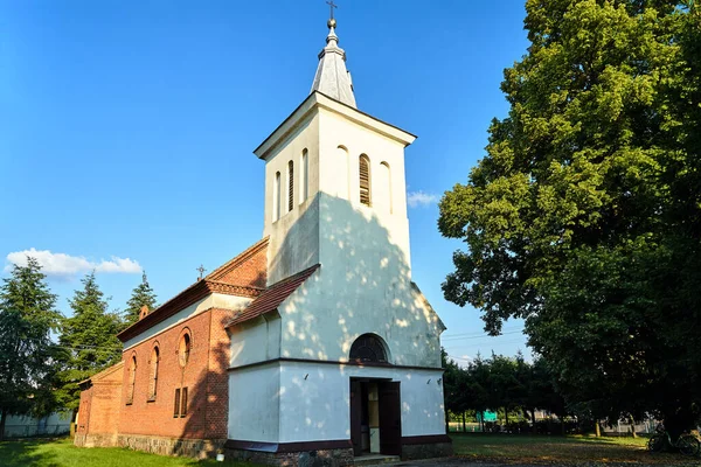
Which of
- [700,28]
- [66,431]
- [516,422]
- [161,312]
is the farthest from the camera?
[66,431]

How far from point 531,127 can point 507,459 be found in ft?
36.1

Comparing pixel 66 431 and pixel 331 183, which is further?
pixel 66 431

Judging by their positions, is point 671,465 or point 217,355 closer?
point 671,465

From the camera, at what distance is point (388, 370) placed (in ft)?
55.7

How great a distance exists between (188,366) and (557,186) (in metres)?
14.3

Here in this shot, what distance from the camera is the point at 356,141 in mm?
19234

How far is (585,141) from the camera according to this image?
17094 millimetres

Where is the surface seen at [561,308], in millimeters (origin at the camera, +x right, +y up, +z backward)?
(6088, -2175, -14711)

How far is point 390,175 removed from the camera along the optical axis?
1995 cm

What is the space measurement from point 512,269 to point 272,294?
891 centimetres

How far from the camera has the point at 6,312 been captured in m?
35.6

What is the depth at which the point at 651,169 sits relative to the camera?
14281mm

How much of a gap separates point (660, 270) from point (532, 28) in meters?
13.3

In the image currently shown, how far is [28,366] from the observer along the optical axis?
1437 inches

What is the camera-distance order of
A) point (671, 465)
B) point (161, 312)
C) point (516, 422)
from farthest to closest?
point (516, 422) → point (161, 312) → point (671, 465)

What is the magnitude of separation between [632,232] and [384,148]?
9.20 meters

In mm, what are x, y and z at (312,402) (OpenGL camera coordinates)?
(-1114, -4954, -14953)

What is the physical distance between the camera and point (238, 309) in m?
18.5

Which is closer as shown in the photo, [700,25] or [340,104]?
[700,25]

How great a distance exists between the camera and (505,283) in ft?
63.7

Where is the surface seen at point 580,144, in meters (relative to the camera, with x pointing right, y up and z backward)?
(7.87, 3.06, -17.47)

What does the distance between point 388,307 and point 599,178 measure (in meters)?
7.94
